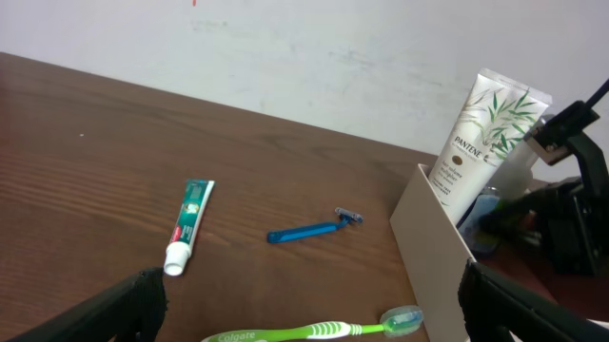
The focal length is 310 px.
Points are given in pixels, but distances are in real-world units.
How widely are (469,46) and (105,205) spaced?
0.594 meters

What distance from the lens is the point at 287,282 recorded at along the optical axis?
0.964 ft

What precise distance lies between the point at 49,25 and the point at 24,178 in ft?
1.197

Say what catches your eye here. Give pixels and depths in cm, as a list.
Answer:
- blue razor (314, 229): 35.3 cm
- toothpaste tube (190, 223): 29.8 cm

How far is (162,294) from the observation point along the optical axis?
3.66 inches

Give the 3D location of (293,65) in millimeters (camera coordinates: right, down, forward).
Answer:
(-24, -193, 557)

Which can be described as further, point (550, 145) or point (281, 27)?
point (281, 27)

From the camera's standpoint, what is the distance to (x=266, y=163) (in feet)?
1.511

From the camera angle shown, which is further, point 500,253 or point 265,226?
point 500,253

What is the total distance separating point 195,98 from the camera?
59.3 centimetres

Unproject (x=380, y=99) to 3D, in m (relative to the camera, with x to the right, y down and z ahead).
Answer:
(0.140, -0.139, 0.589)

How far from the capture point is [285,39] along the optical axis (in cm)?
53.4

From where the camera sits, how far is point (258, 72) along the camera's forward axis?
56.6 centimetres

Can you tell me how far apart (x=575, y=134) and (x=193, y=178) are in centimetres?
39.0

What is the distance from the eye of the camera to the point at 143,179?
365 mm

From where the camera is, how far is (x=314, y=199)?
0.414 m

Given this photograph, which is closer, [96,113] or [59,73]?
[96,113]

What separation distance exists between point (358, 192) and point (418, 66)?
0.889ft
